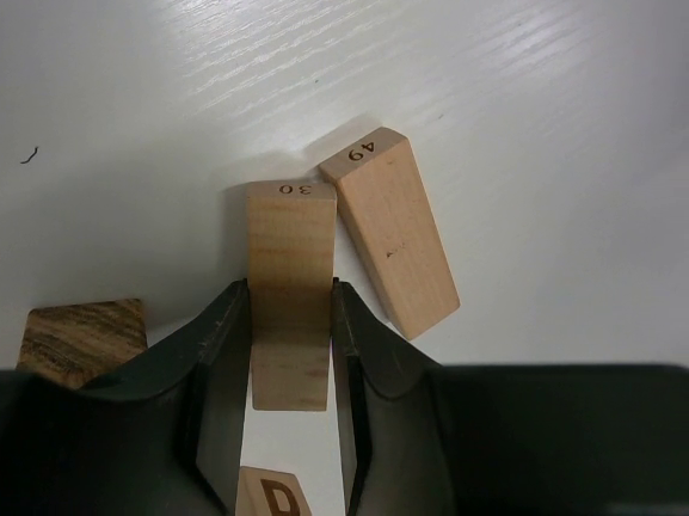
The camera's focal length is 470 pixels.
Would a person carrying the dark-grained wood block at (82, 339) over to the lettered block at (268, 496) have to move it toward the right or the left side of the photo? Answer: Right.
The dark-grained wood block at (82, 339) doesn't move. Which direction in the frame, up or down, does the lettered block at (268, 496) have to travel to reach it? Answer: Up.
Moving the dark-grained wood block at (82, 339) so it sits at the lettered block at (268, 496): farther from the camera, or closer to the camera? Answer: Farther.
